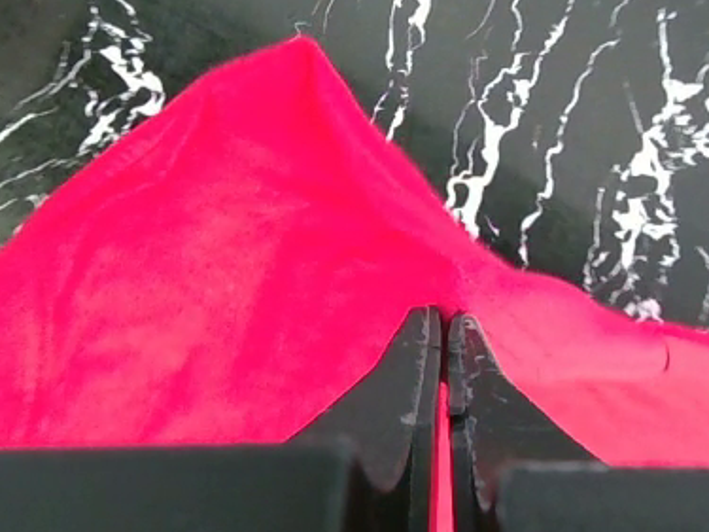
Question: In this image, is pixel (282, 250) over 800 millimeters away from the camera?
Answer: no

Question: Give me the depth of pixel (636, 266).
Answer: 396 millimeters

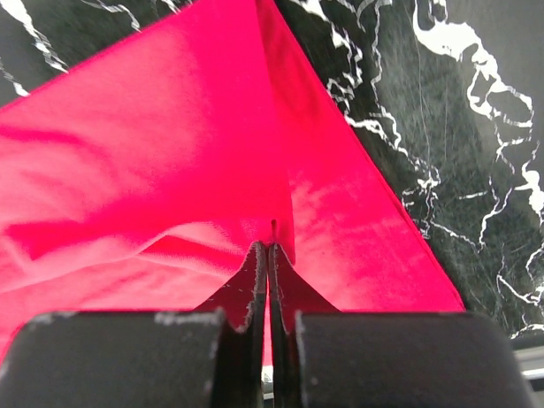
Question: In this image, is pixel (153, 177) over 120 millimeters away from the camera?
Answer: yes

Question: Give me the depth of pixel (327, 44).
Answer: 184 millimeters

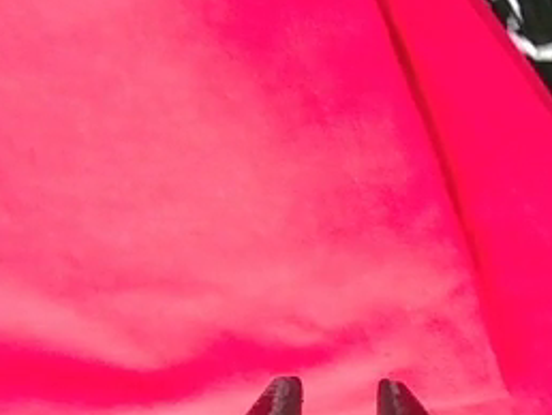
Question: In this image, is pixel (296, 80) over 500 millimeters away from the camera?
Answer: no

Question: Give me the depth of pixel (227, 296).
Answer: 246 millimeters

